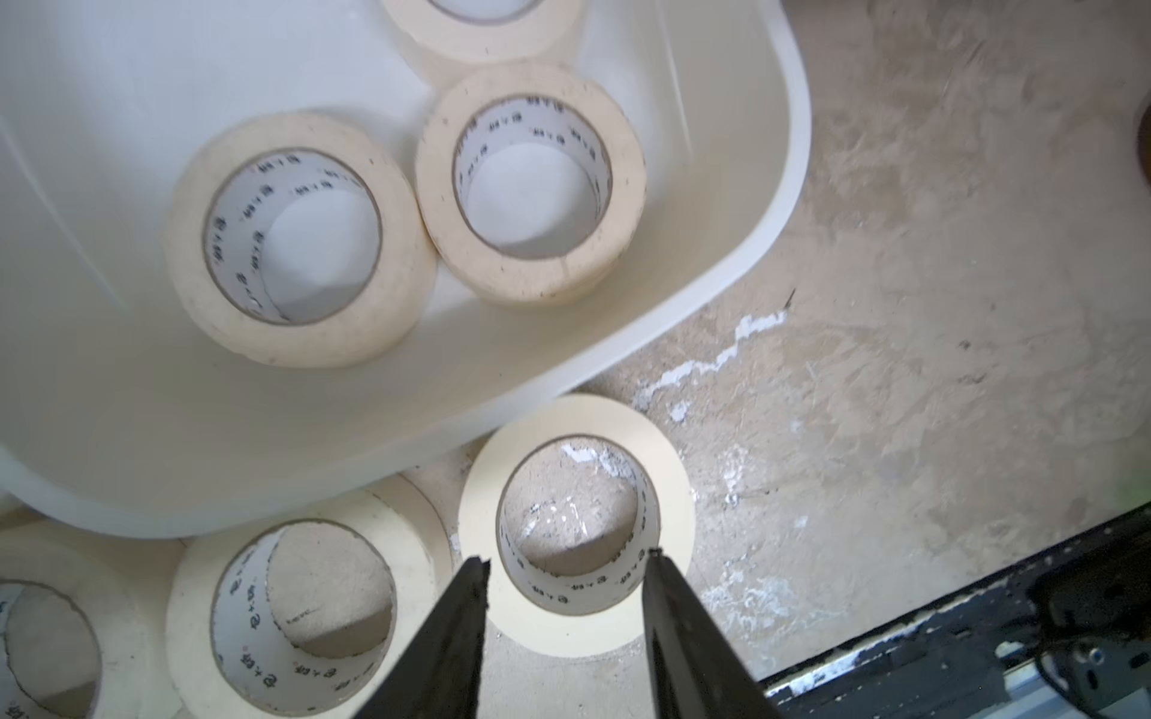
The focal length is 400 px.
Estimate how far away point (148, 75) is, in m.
0.22
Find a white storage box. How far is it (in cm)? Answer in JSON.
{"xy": [162, 438], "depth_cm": 16.8}
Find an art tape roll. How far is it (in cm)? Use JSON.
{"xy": [517, 103], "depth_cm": 20.7}
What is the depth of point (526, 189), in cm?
23.9
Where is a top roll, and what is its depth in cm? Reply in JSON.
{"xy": [449, 43], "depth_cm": 20.4}
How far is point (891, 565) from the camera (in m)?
0.25
